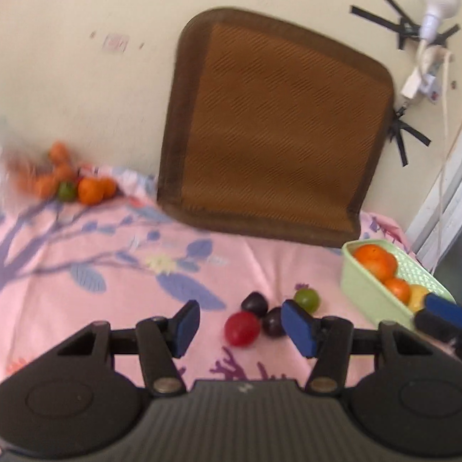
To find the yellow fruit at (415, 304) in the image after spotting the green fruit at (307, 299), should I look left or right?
right
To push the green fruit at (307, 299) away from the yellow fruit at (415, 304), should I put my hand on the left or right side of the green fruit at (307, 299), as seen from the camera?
right
